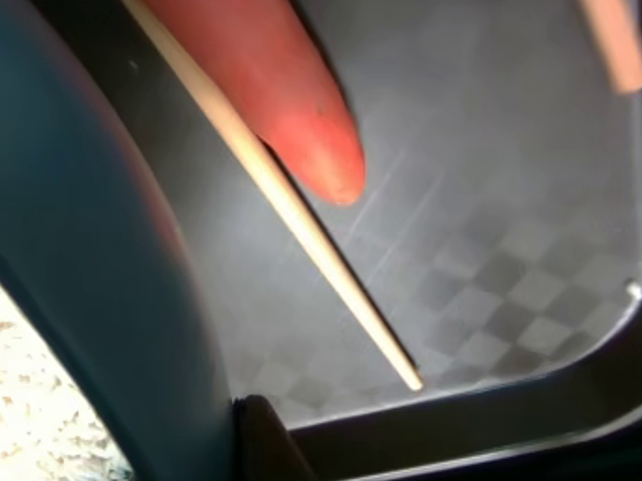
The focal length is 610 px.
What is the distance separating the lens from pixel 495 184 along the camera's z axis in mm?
163

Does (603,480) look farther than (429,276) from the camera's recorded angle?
Yes

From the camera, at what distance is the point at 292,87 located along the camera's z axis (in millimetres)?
133

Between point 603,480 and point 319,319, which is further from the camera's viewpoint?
point 603,480

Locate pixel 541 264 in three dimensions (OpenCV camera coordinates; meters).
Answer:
(0.059, 0.006, 0.177)

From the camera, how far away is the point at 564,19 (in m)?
0.142

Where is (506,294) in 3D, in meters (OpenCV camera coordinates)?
(0.050, 0.015, 0.181)

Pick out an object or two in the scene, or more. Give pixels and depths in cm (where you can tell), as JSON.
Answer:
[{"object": "orange carrot", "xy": [255, 42], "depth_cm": 12.6}, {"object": "dark-blue plate", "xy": [49, 116]}]

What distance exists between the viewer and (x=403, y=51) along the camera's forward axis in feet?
0.469

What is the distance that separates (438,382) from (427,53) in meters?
0.102

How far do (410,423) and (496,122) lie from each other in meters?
0.097

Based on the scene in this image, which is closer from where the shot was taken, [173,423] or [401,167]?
[173,423]

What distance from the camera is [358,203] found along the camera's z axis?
0.533 feet

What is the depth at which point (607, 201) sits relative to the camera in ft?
0.551

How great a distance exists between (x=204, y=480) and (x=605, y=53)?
0.130 meters

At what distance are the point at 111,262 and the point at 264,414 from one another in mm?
35

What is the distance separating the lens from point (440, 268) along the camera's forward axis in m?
0.175

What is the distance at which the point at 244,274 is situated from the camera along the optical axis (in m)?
0.172
